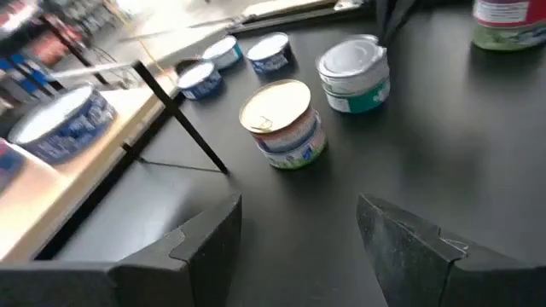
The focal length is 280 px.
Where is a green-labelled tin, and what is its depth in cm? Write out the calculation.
Position in the image: (359, 102)
Opposite edges: (329, 103), (388, 92)
Apparent size = √((388 - 329)² + (103 - 92)²) = 60 px
Real size ≈ 7.5 cm
Distance from the camera = focal length × real size / apparent size = 280 × 7.5 / 60 = 35.0 cm
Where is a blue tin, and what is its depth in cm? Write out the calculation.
Position in the image: (63, 126)
Opposite edges: (32, 153), (100, 94)
Apparent size = √((100 - 32)² + (153 - 94)²) = 90 px
Real size ≈ 7.8 cm
Distance from the camera = focal length × real size / apparent size = 280 × 7.8 / 90 = 24.3 cm
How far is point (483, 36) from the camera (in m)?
0.34
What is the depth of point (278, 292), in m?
0.25
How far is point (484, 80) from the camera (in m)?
0.32
